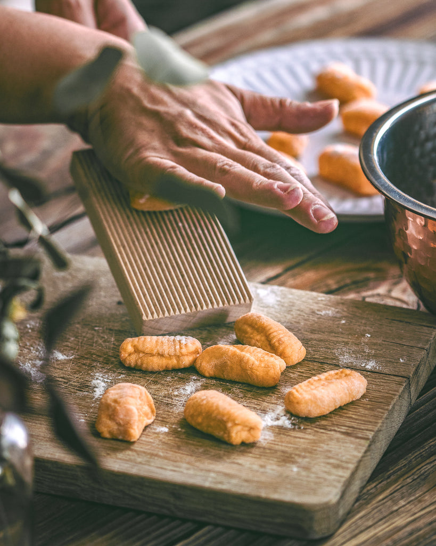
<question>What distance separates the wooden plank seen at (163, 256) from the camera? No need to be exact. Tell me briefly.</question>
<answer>Roughly 51 cm from the viewpoint.</answer>
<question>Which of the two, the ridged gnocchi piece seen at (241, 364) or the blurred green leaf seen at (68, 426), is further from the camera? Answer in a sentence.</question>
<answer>My answer is the ridged gnocchi piece.</answer>
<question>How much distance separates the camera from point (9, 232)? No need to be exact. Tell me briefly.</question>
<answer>Roughly 63 cm.</answer>
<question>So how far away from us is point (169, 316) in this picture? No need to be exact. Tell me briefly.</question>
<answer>Roughly 49 cm from the viewpoint.</answer>
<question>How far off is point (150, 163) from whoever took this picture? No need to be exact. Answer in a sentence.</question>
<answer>I'd say 51 cm.</answer>
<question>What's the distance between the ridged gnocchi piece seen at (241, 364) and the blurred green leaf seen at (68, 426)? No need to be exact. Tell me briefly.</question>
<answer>Just about 13 cm.</answer>
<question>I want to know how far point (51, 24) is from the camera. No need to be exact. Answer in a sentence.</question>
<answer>I'd estimate 53 cm.</answer>
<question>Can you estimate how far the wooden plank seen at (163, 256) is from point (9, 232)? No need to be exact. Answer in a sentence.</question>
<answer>It comes to 17 cm.</answer>
